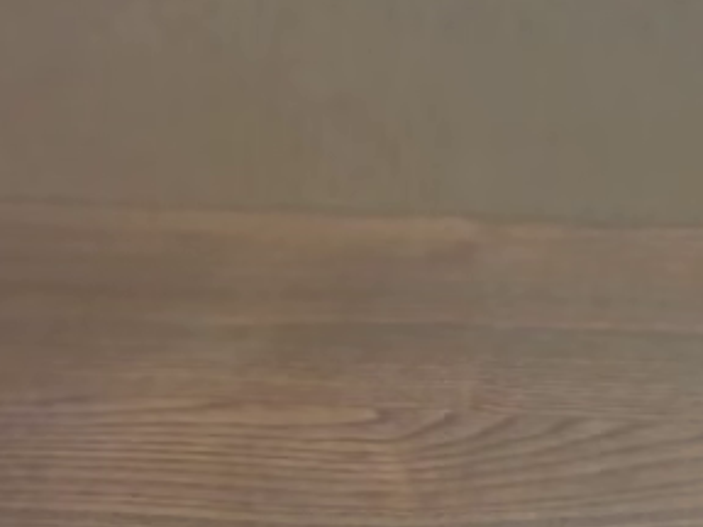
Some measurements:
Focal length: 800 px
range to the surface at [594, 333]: 0.456 m
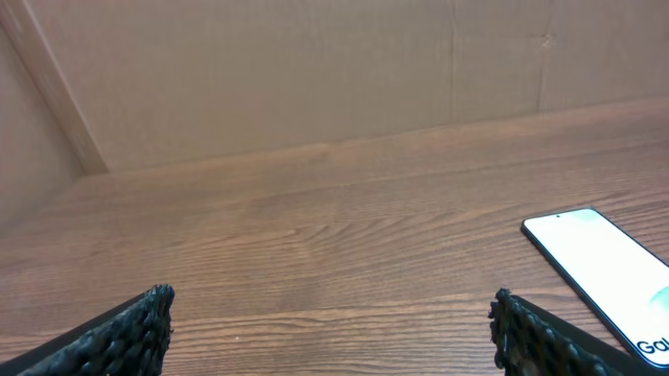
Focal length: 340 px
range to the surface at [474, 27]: 0.521 m
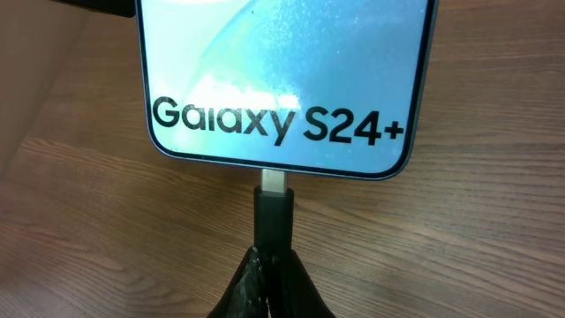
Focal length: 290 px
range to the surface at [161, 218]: 0.441 m
